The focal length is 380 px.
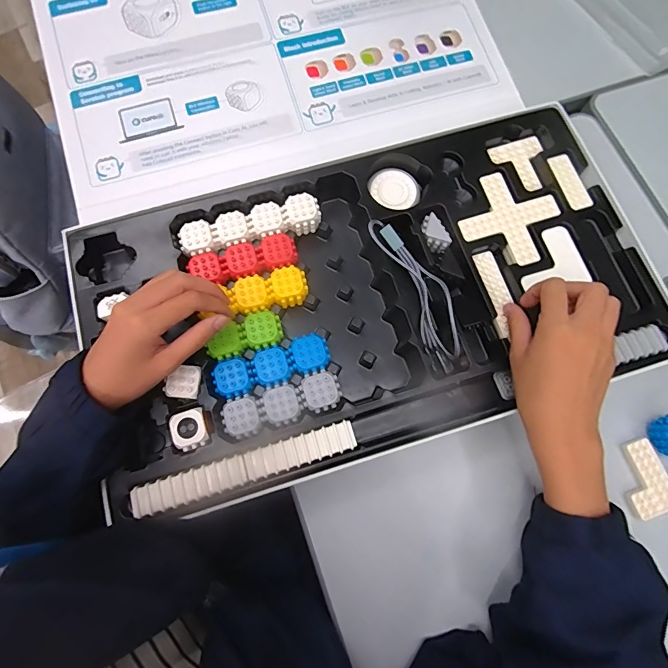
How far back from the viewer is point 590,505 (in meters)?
0.30

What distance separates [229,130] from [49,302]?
0.40 metres

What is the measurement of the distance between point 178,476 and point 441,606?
26.4cm

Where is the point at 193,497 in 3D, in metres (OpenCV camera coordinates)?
(-0.120, 0.139, 0.325)

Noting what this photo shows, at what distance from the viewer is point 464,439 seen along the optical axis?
39.3cm

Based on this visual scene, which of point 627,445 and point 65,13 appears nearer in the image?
point 627,445

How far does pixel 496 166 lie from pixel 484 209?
2.03 inches

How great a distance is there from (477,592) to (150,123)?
1.971 feet

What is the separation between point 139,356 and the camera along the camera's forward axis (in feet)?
0.94

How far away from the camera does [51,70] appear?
0.44m

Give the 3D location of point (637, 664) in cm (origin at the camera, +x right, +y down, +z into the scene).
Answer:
(20.9, 22.8, 27.8)

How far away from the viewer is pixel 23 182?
478 mm

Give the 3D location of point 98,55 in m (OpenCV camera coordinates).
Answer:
(-0.284, -0.336, 0.447)

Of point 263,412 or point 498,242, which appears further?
point 498,242

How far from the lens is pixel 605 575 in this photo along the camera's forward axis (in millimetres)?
290

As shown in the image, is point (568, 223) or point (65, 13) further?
point (65, 13)

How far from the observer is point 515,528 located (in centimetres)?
36.8

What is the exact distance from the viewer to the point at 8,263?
505 millimetres

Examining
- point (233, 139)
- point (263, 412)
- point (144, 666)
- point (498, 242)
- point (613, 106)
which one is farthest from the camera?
point (613, 106)

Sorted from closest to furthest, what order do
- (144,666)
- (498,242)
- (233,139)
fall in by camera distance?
(144,666)
(498,242)
(233,139)

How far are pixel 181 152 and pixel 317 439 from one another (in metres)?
0.36

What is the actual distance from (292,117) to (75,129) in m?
0.26

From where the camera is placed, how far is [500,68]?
49.1 centimetres
